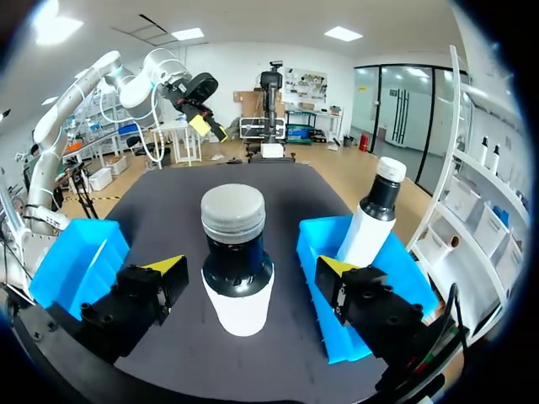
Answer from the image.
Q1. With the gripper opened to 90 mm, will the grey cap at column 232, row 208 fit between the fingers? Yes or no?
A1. Yes.

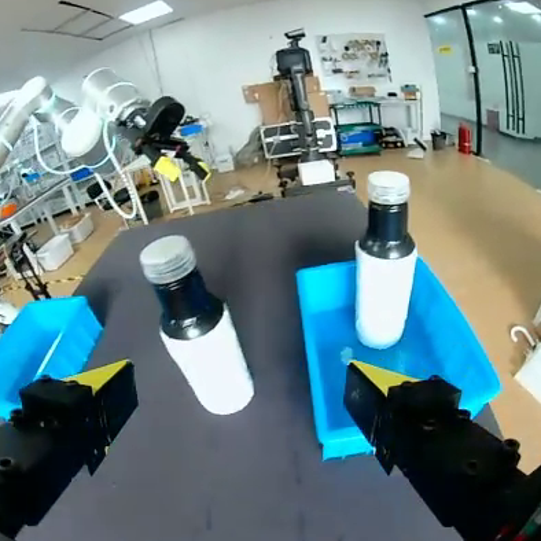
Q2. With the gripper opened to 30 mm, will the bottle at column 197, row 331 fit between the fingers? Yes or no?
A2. No.

